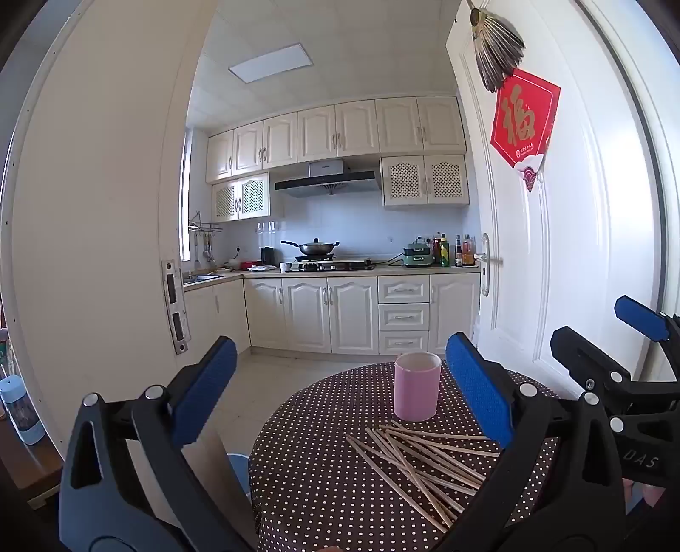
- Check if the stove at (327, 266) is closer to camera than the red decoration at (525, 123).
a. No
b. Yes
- a
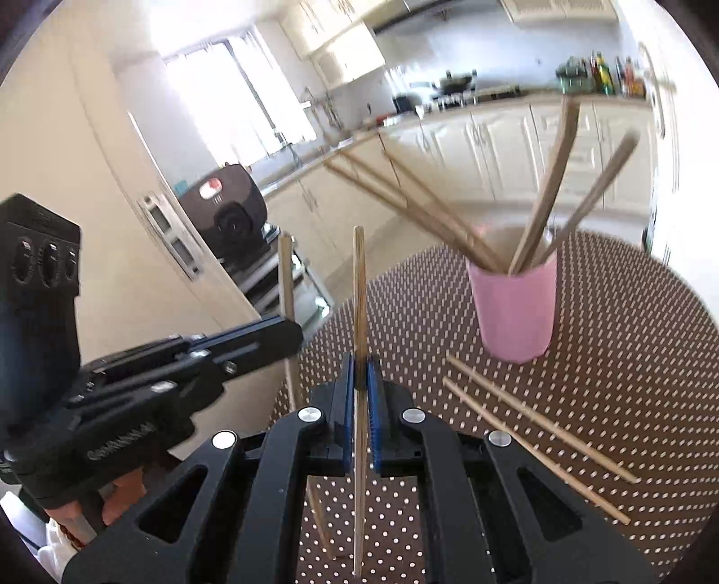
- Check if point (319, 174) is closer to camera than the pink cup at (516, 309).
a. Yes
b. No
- b
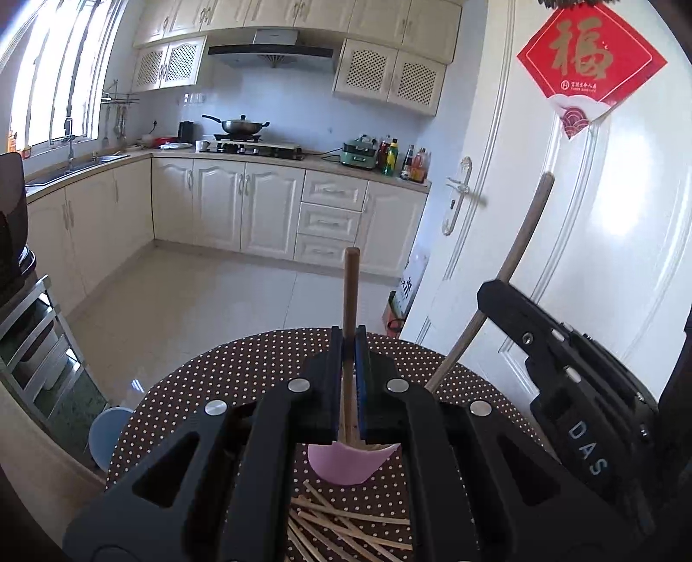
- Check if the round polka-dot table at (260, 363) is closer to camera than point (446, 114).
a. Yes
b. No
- a
